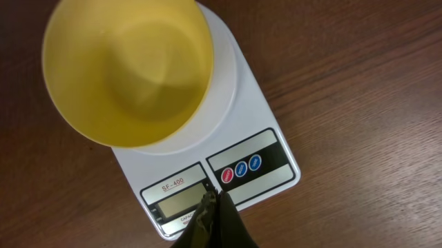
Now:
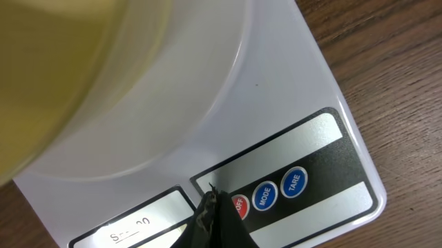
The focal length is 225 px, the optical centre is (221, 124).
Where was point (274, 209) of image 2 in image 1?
[245, 176]
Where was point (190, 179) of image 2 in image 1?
[206, 158]
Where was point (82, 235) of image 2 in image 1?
[147, 186]
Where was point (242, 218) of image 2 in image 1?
[229, 181]
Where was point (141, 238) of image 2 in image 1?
[177, 189]
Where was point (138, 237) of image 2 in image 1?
[176, 189]
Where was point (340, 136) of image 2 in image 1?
[276, 140]
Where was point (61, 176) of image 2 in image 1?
[147, 152]
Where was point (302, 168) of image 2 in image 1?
[259, 155]
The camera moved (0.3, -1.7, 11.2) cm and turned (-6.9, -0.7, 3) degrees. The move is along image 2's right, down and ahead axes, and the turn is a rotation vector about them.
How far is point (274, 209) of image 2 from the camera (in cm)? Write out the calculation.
Same point in image 1: (245, 176)
Lens distortion: small
Corrected for the turn = (245, 176) rotated by (6.9, 0.7, -3) degrees = (249, 147)
Parallax in y = 147 - 209 = -62 px
Pixels from centre = 147 - 124 = 23 px
Depth = (focal length * move down - pixels from centre * move ahead) / parallax = (225 * (-1.7) - 23 * 11.2) / (-62) = (-382.5 - 257.6) / (-62) = -640.1 / (-62) = 10.3 cm
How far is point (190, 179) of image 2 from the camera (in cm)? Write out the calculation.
Same point in image 1: (206, 158)
Lens distortion: small
Corrected for the turn = (206, 158) rotated by (6.9, 0.7, -3) degrees = (210, 131)
Parallax in y = 131 - 179 = -48 px
Pixels from centre = 131 - 124 = 7 px
Depth = (focal length * move down - pixels from centre * move ahead) / parallax = (225 * (-1.7) - 7 * 11.2) / (-48) = (-382.5 - 78.4) / (-48) = -460.9 / (-48) = 9.6 cm
